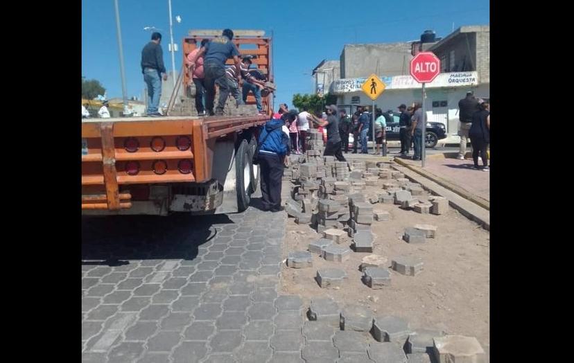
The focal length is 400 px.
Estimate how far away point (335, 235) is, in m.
4.996
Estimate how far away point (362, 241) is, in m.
4.668
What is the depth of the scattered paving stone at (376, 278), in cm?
370.1
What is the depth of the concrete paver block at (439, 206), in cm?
613.7
